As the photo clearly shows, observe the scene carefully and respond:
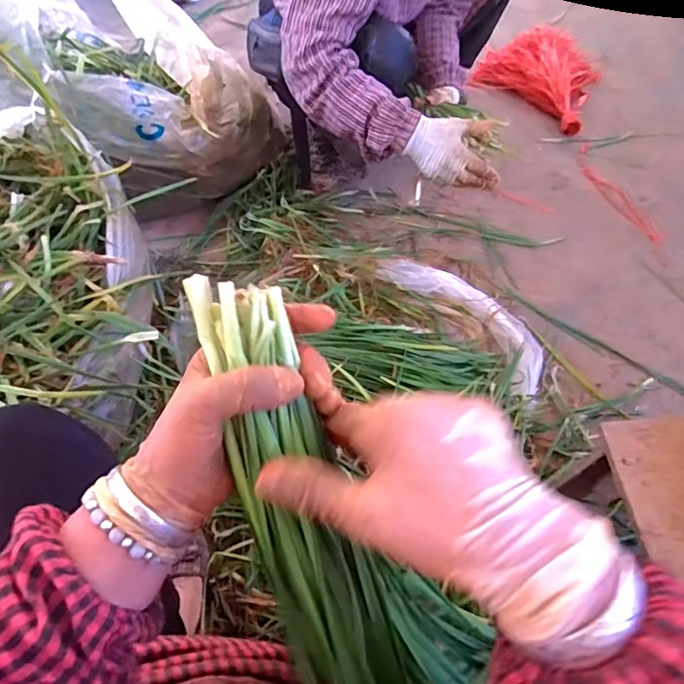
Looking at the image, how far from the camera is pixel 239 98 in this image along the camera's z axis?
1179 mm

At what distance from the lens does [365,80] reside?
2.740ft

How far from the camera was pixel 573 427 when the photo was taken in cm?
93.0

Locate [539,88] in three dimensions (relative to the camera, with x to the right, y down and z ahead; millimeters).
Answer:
(563, -722, 1426)

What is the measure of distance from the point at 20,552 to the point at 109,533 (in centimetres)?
4.2

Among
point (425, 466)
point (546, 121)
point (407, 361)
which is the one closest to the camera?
point (425, 466)

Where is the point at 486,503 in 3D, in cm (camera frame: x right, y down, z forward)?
(6.4, 7.1, 22.2)

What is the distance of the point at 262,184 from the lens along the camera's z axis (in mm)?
1201

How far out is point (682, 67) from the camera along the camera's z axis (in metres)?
1.601

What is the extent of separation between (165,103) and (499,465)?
37.67 inches

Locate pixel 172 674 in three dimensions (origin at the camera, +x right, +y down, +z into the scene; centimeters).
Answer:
(-12.6, 24.7, 37.2)

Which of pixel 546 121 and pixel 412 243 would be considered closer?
pixel 412 243

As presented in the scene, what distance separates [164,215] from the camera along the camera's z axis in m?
1.200

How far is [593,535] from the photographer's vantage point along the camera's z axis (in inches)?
8.42

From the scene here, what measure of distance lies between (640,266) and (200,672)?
121.9cm

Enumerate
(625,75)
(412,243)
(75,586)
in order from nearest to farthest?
(75,586) → (412,243) → (625,75)

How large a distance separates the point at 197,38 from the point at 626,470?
3.861 feet

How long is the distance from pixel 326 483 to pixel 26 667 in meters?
0.171

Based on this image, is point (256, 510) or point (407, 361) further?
point (407, 361)

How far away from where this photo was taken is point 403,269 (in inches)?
40.63

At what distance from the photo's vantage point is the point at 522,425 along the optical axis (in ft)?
2.865

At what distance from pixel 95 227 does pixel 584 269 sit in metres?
1.002

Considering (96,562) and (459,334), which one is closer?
(96,562)
